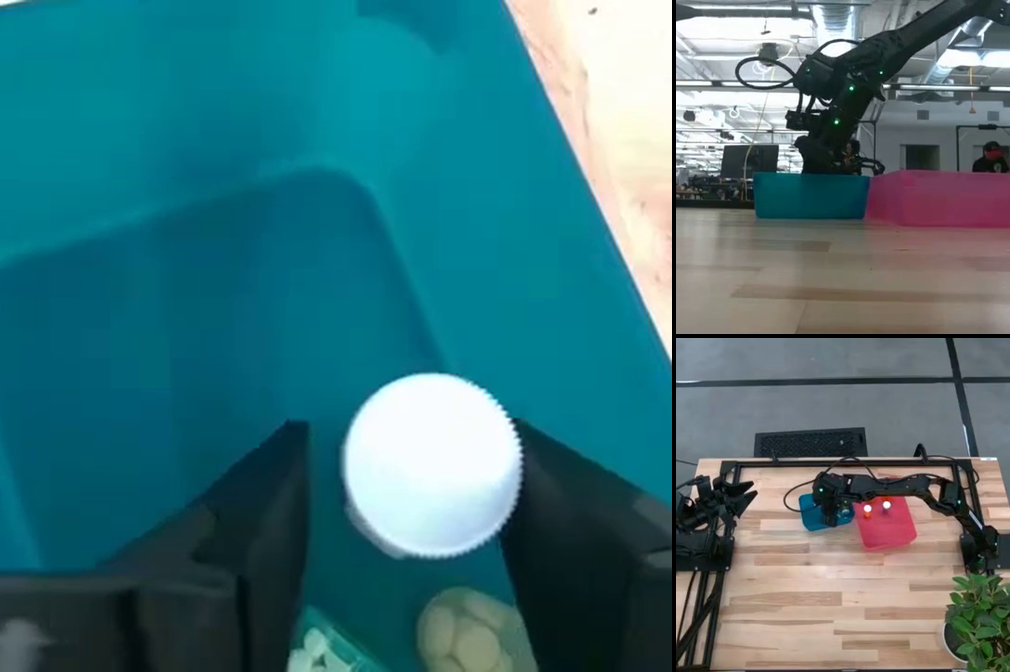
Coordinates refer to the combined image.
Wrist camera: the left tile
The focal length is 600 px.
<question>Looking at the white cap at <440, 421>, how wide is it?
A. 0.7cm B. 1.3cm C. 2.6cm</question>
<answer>C</answer>
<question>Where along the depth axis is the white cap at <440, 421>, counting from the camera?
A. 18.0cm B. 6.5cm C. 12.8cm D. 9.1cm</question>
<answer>D</answer>
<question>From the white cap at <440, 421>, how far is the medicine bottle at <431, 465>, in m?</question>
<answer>0.007m</answer>
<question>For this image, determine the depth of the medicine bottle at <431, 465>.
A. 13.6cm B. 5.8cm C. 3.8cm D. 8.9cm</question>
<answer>D</answer>
